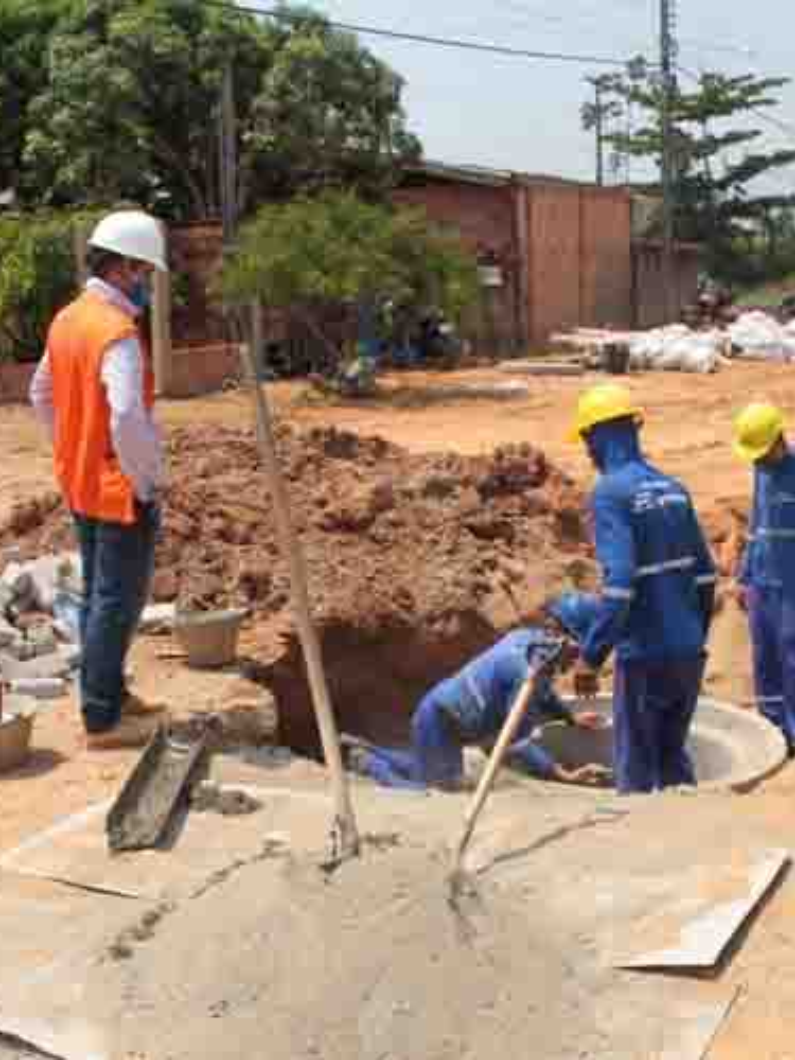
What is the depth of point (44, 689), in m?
5.672
